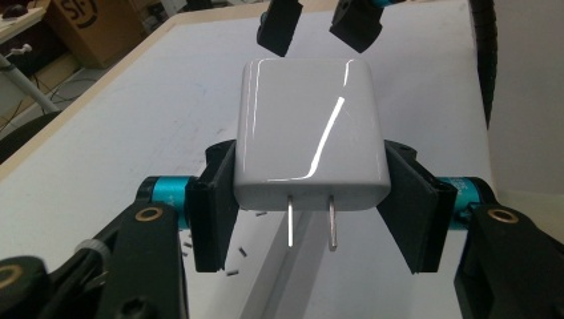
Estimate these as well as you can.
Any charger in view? Yes
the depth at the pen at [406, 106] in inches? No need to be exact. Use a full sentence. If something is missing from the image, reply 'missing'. missing
